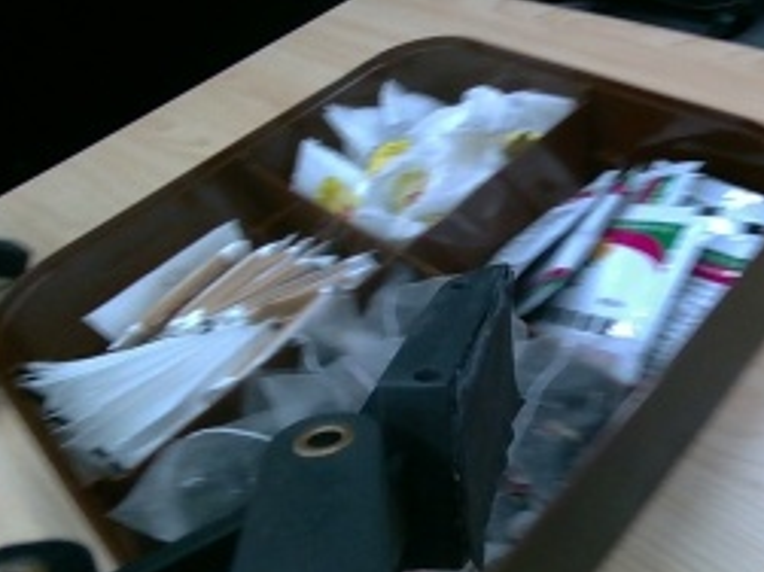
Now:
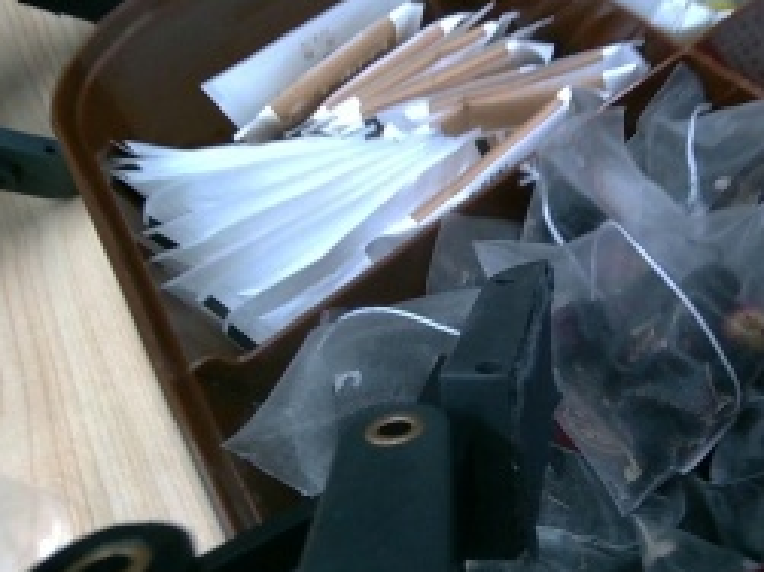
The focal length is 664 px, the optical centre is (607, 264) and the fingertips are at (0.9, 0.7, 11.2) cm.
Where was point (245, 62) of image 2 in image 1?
[118, 296]
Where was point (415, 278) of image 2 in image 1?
[233, 411]
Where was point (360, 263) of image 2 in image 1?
[198, 408]
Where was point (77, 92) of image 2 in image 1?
out of view
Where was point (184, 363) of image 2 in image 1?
[80, 483]
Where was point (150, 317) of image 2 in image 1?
[55, 465]
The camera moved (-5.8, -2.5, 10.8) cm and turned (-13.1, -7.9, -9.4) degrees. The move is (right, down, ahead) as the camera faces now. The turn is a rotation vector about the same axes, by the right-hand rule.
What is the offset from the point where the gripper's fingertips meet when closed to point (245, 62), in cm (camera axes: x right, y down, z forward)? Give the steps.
Match in image 1: (118, 296)
Lens distortion: small, but the point shifts too little to triangulate reliably
Estimated depth ≈ 18.5 cm
Right of the camera = (x - centre x) × depth / focal length = (245 - 607) × 18.5 / 664 = -10.1 cm
Down from the camera = (y - centre y) × depth / focal length = (62 - 264) × 18.5 / 664 = -5.6 cm
Offset = (right, down, depth) - fingertips = (-10.1, -5.6, 18.5) - (0.9, 0.7, 11.2) = (-11.0, -6.3, 7.3) cm
Between the fingers? no
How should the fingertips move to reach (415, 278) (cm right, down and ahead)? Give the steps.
Match in image 1: (233, 411)
Lens distortion: small
With the camera's turn undone = (233, 411) rotated by (13.1, 7.9, 9.4) degrees = (344, 202)
Shift in y = 202 - 278 = -76 px
Pixels from centre = 202 - 264 = -62 px
Depth = (focal length × move down - pixels from centre × move ahead) / shift = (664 × (-2.5) - (-62) × 10.8) / (-76) = (-1660 - (-669.6)) / (-76) = -990.4 / (-76) = 13.0 cm
Right of the camera = (x - centre x) × depth / focal length = (415 - 607) × 13.0 / 664 = -3.8 cm
Down from the camera = (y - centre y) × depth / focal length = (278 - 264) × 13.0 / 664 = 0.3 cm
Offset = (right, down, depth) - fingertips = (-3.8, 0.3, 13.0) - (0.9, 0.7, 11.2) = (-4.7, -0.4, 1.8) cm
Between the fingers? no
